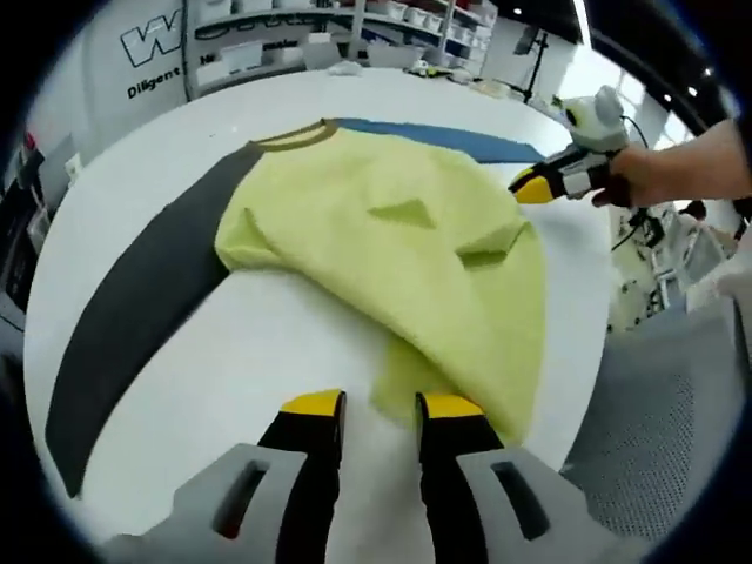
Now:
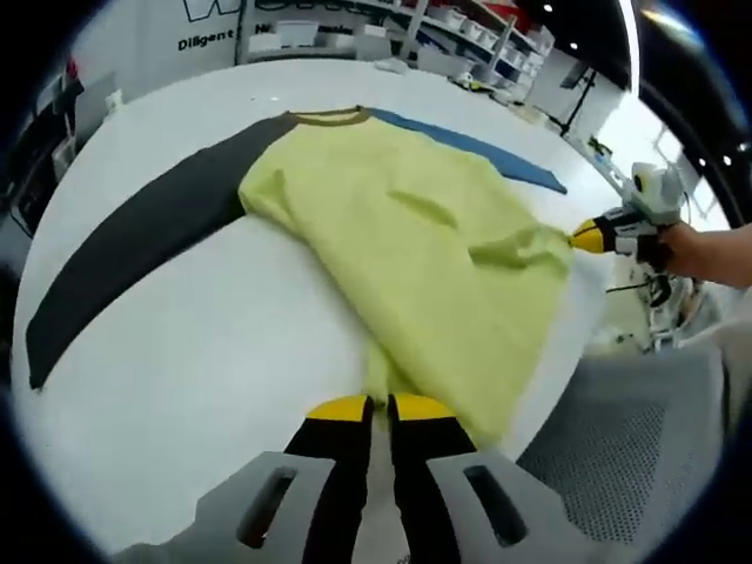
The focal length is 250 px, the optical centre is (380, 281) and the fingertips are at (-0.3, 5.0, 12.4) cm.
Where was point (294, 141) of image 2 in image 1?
[264, 173]
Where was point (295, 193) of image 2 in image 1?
[278, 230]
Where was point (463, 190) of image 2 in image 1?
[443, 188]
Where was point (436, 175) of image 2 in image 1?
[414, 177]
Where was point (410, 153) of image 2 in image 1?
[385, 159]
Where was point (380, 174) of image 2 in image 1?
[358, 189]
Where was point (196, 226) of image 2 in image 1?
[189, 291]
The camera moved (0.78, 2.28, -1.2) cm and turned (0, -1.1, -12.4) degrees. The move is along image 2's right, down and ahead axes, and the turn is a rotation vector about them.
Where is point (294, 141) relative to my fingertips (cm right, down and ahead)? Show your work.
Same point in image 1: (264, 173)
Lens distortion: too large to triangulate
Depth ~ 24.4 cm
Right of the camera ~ -10.0 cm
Down from the camera ~ -16.2 cm
Offset = (right, down, depth) - fingertips = (-10.0, -16.2, 24.4) - (-0.3, 5.0, 12.4) = (-9.7, -21.2, 12.0) cm
Between the fingers? no
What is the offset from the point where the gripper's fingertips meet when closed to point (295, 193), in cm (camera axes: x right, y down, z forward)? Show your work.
Same point in image 1: (278, 230)
Lens distortion: too large to triangulate
Depth ~ 18.1 cm
Right of the camera ~ -6.8 cm
Down from the camera ~ -7.0 cm
Offset = (right, down, depth) - fingertips = (-6.8, -7.0, 18.1) - (-0.3, 5.0, 12.4) = (-6.5, -12.0, 5.7) cm
Between the fingers? no
